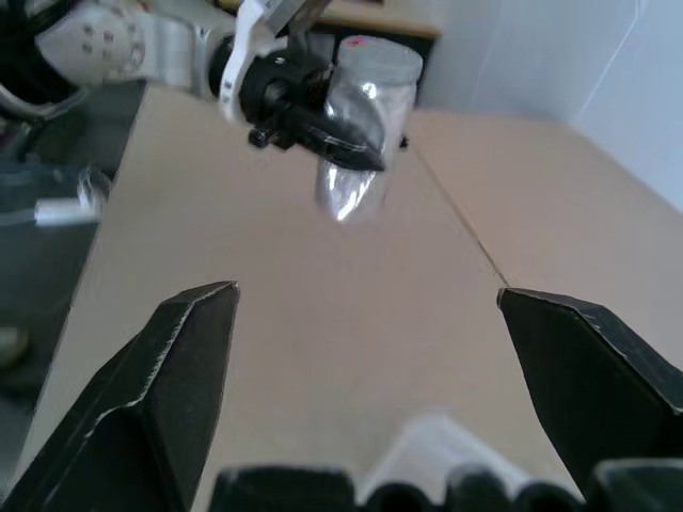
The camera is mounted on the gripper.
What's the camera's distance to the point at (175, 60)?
Its depth is about 10.7 in.

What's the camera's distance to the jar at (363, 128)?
Its depth is about 10.1 in.

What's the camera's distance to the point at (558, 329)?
Its depth is about 3.1 in.

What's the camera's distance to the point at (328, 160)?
Its depth is about 10.7 in.

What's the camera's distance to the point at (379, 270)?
Its depth is about 16.2 in.

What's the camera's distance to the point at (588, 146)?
Its depth is about 32.1 in.

